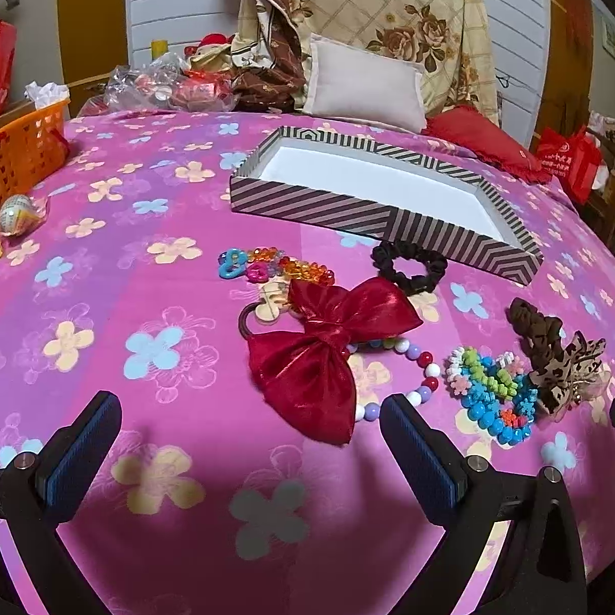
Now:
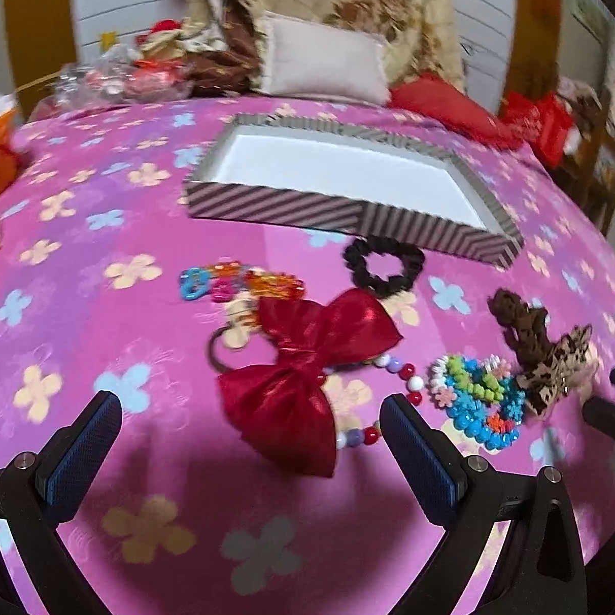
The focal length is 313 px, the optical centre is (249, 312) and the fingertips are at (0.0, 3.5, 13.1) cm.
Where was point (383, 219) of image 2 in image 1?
[410, 226]
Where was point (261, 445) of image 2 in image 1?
[282, 406]
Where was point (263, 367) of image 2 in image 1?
[290, 334]
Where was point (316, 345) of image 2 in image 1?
[342, 320]
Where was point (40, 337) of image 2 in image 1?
[78, 298]
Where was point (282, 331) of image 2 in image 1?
[310, 308]
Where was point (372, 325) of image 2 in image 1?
[394, 308]
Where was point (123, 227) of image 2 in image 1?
[166, 214]
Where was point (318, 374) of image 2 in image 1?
[342, 349]
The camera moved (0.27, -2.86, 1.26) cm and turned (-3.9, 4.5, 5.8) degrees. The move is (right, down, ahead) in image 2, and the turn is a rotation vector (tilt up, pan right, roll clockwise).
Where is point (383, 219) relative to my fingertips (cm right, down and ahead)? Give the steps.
Same point in image 1: (410, 226)
Lens distortion: too large to triangulate
Estimated depth ≈ 23.3 cm
Right of the camera ≈ 11.0 cm
Down from the camera ≈ -7.6 cm
From the fingertips = (right, down, depth) − fingertips = (11.0, -7.6, 23.3) − (0.0, 3.5, 13.1) = (11.0, -11.1, 10.2) cm
Between the fingers? no
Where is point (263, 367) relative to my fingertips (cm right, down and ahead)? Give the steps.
Same point in image 1: (290, 334)
Lens distortion: small
Corrected for the turn = (290, 334) rotated by (3.9, -4.5, -5.8) degrees = (266, 310)
Disparity in y = 310 − 367 = -57 px
Pixels from centre = 310 − 312 = -2 px
Depth = (focal length × move down − pixels from centre × move ahead) ÷ disparity = (313 × (-2.86) − (-2) × 1.26) ÷ (-57) = (-895.18 − (-2.52)) ÷ (-57) = -892.66 ÷ (-57) = 15.7 cm
Right of the camera = (x − centre x) × depth ÷ focal length = (263 − 249) × 15.7 ÷ 313 = 0.7 cm
Down from the camera = (y − centre y) × depth ÷ focal length = (367 − 312) × 15.7 ÷ 313 = 2.8 cm
From the fingertips = (right, down, depth) − fingertips = (0.7, 2.8, 15.7) − (0.0, 3.5, 13.1) = (0.7, -0.7, 2.6) cm
Between the fingers? no
